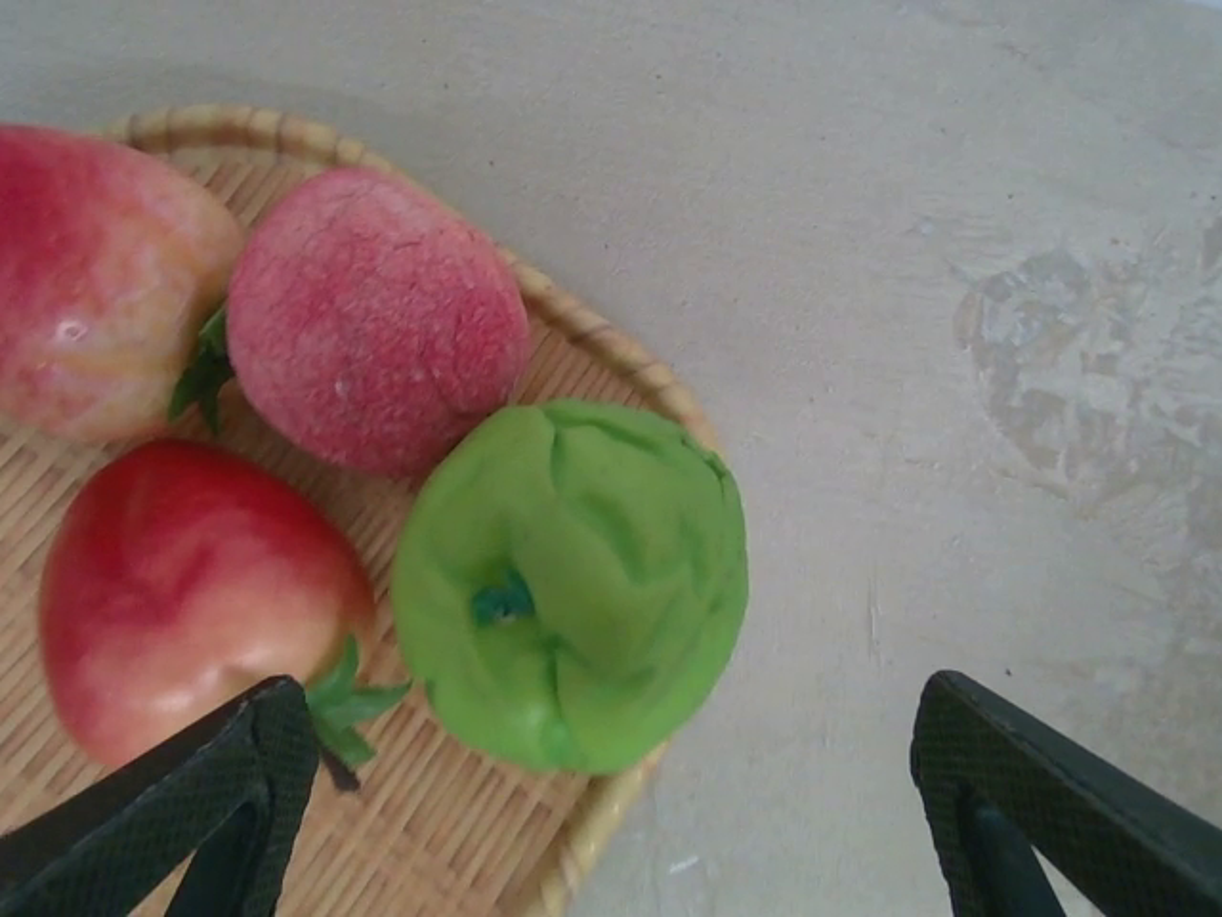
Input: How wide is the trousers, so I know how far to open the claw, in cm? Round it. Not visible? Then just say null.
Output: null
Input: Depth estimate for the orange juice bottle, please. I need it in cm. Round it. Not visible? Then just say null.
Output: null
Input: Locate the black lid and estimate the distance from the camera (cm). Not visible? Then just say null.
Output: null
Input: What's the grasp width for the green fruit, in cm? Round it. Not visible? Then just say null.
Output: About 6 centimetres.
